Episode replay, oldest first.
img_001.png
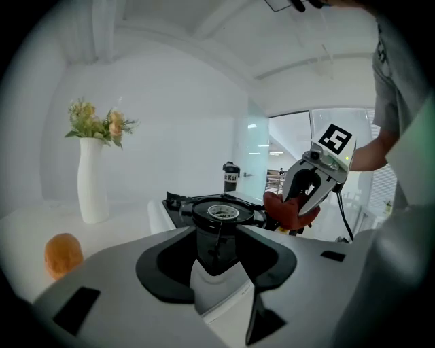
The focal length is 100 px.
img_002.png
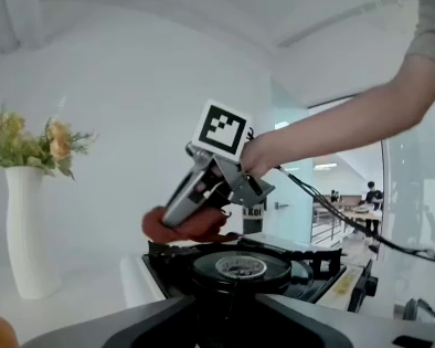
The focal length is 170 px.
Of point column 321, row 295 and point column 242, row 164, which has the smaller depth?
point column 321, row 295
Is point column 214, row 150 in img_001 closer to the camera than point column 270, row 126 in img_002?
Yes
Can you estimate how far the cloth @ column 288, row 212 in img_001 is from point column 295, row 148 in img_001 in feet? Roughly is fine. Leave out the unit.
14
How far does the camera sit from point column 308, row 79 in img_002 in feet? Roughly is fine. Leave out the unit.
7
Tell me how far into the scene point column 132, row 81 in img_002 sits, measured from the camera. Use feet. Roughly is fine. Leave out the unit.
3
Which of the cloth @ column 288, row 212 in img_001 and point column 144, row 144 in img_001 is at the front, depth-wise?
cloth @ column 288, row 212 in img_001
